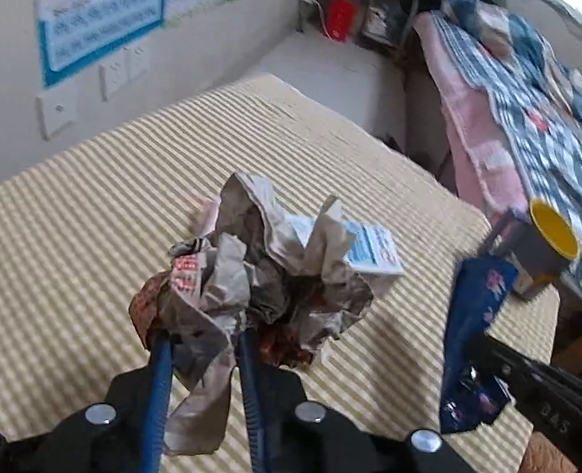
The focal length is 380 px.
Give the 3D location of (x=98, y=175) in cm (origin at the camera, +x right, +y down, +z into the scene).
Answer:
(-18.4, -6.2, 33.6)

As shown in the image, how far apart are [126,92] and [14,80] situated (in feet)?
1.150

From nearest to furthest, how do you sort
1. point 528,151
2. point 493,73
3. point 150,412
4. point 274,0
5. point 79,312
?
point 150,412 → point 79,312 → point 528,151 → point 493,73 → point 274,0

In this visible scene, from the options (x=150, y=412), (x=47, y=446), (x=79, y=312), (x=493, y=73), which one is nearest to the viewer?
(x=47, y=446)

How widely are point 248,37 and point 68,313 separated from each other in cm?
147.2

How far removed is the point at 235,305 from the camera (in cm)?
11.1

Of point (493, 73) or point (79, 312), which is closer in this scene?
point (79, 312)

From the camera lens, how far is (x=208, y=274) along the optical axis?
0.110 m

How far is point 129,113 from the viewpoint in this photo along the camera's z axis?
0.825 metres

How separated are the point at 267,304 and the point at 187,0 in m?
0.989

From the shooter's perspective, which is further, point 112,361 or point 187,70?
point 187,70

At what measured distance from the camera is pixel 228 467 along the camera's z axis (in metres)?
0.209

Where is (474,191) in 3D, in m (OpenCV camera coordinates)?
(0.313, -0.075, 0.594)

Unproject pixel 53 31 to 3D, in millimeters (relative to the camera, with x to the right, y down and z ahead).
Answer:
(-361, -341, 466)

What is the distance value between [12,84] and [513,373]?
2.189 ft

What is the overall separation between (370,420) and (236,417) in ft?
0.331

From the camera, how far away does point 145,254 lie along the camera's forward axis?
29.5cm

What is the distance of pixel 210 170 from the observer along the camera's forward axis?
0.383 meters

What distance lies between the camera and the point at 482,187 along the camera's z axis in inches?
22.19

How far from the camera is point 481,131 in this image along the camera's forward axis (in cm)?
69.1

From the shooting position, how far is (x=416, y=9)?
1907mm

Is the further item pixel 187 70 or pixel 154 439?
pixel 187 70

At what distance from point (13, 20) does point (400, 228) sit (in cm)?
58.2
